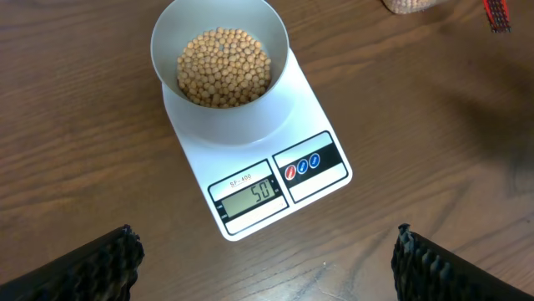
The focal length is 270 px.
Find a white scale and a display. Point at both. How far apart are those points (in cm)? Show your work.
White scale: at (265, 174), depth ≈ 28.1 cm
Display: at (256, 193), depth ≈ 27.9 cm
Offset across the image ≈ 2.2 cm
Depth offset = 28.1 - 27.9 = 0.2 cm
Total distance = √(offset across the image² + depth offset²) = √(2.2² + 0.2²) = 2.2 cm
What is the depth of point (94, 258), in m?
0.07
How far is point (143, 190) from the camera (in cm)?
28.8
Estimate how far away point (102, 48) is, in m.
0.32
